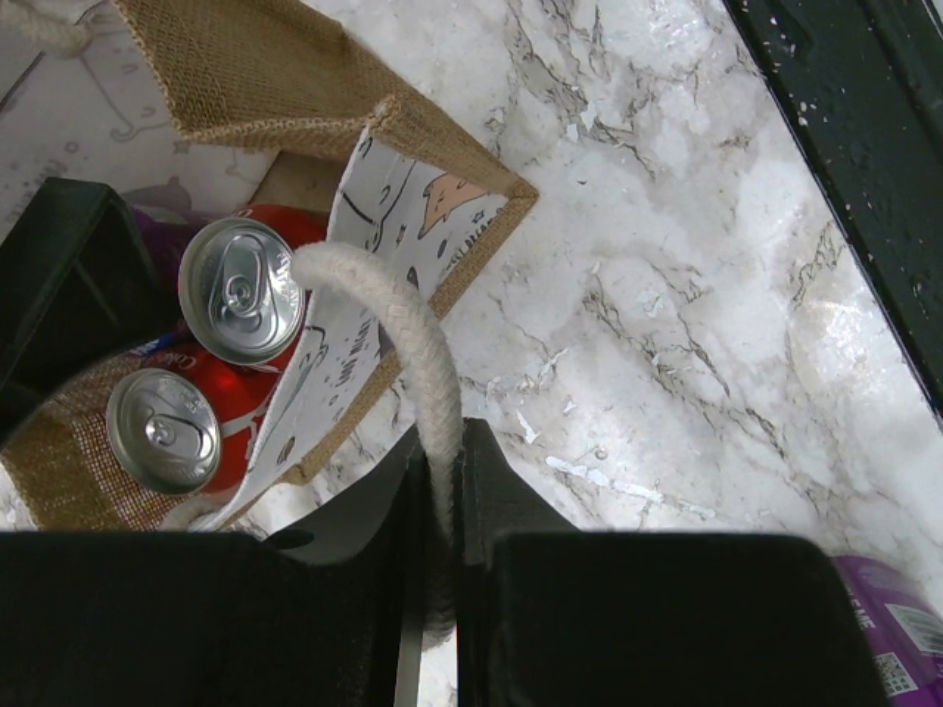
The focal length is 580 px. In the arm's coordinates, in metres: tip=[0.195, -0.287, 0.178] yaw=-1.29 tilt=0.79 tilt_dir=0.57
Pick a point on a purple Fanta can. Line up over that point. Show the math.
Purple Fanta can: pixel (902, 626)
Going straight down, the gripper lands at: (547, 359)
Gap right in the image ≈ 0.148 m
Gap up in the image ≈ -0.094 m
Image right, in the arm's axes = (cos(yaw), sin(yaw)) = (cos(-1.29), sin(-1.29)) = (0.277, -0.961)
Image up, in the arm's axes = (-sin(yaw), cos(yaw)) = (0.961, 0.277)
Move = gap right * image right + gap up * image up = 0.148 * (0.277, -0.961) + (-0.094) * (0.961, 0.277) = (-0.049, -0.168) m
Goal = tip + move = (0.195, -0.287) + (-0.049, -0.168) = (0.146, -0.455) m
Distance to move = sqrt((-0.049)^2 + (-0.168)^2) = 0.175 m
Lined up before moving (within 0.02 m)? 0.175 >= 0.02, so no
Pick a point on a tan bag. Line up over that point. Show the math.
Tan bag: pixel (260, 74)
Going straight down, the gripper lands at: (547, 359)
Gap right in the image ≈ -0.078 m
Gap up in the image ≈ 0.109 m
Image right, in the arm's axes = (cos(yaw), sin(yaw)) = (cos(-1.29), sin(-1.29)) = (0.277, -0.961)
Image up, in the arm's axes = (-sin(yaw), cos(yaw)) = (0.961, 0.277)
Move = gap right * image right + gap up * image up = -0.078 * (0.277, -0.961) + 0.109 * (0.961, 0.277) = (0.083, 0.105) m
Goal = tip + move = (0.195, -0.287) + (0.083, 0.105) = (0.278, -0.182) m
Distance to move = sqrt(0.083^2 + 0.105^2) = 0.134 m
Lined up before moving (within 0.02 m)? 0.134 >= 0.02, so no
